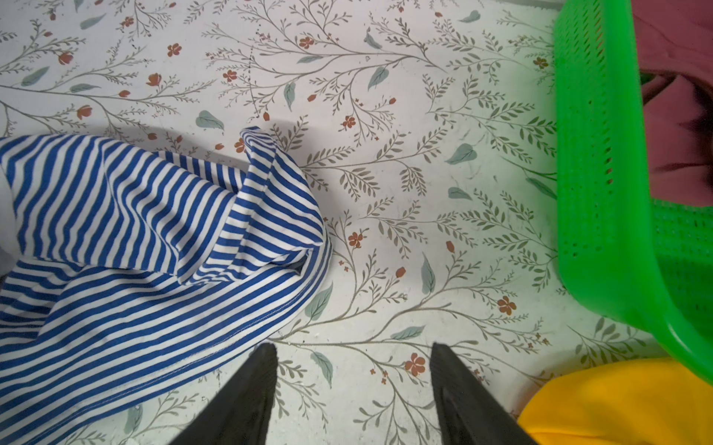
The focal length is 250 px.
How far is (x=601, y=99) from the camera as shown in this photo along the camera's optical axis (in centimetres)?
17.5

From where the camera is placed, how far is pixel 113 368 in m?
0.196

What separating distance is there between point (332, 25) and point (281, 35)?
2.34 inches

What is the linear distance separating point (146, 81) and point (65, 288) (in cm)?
20.6

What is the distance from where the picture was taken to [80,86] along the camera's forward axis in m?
0.267

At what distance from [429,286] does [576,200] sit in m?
0.130

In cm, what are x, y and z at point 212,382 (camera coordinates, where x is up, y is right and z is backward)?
(-12.4, -11.4, -20.1)

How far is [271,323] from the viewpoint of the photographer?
0.205 m

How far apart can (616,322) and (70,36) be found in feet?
2.018

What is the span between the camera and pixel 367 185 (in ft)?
0.788

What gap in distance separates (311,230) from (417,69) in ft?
0.681

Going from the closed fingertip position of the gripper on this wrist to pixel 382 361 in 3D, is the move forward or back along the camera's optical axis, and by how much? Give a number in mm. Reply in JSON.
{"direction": "forward", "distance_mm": 108}

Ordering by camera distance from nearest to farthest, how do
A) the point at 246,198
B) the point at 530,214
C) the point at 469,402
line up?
the point at 469,402
the point at 246,198
the point at 530,214

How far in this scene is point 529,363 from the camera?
0.662 ft

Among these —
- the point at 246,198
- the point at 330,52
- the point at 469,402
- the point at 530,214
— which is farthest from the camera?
the point at 330,52

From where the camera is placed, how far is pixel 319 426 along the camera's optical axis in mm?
192

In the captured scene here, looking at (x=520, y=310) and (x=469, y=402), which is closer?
(x=469, y=402)

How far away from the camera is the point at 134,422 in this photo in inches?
7.64

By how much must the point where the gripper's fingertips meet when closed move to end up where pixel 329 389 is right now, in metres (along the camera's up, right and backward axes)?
(-0.077, -0.020, -0.103)

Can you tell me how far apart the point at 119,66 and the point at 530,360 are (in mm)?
486

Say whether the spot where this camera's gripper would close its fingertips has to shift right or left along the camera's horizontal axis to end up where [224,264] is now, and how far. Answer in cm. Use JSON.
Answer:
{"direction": "left", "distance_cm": 9.2}

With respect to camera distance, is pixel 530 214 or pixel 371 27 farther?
pixel 371 27

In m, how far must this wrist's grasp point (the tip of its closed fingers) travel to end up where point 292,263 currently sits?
0.115

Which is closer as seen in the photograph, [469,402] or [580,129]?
[469,402]

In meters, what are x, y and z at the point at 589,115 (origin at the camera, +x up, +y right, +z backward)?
(0.072, 0.179, -0.188)

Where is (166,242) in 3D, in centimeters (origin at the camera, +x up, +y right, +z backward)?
(-1.7, -14.0, -18.7)

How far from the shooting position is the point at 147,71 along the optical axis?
0.894 ft
